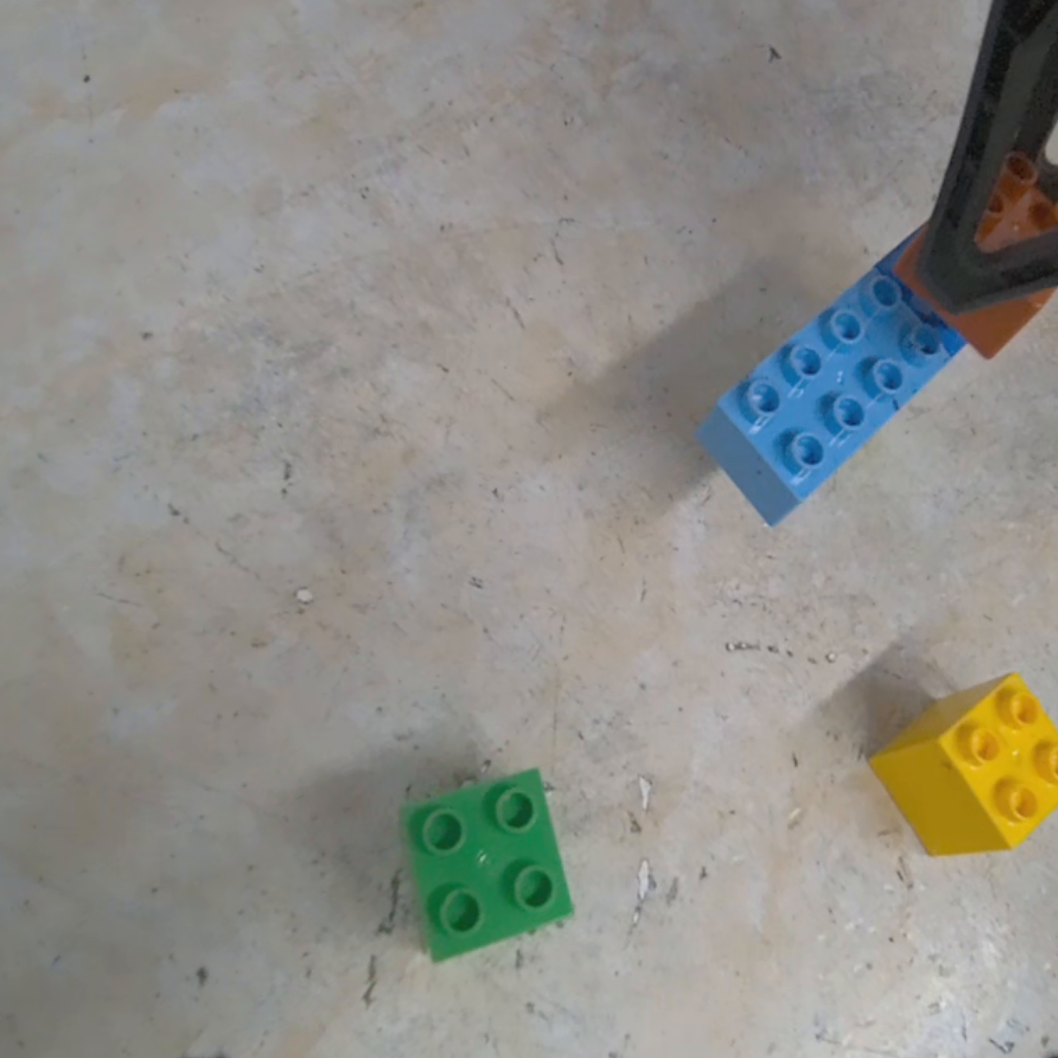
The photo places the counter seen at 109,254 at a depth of 26.0 centimetres.
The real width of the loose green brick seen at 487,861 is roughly 3.1 centimetres.
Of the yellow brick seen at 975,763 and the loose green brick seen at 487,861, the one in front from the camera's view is the loose green brick.
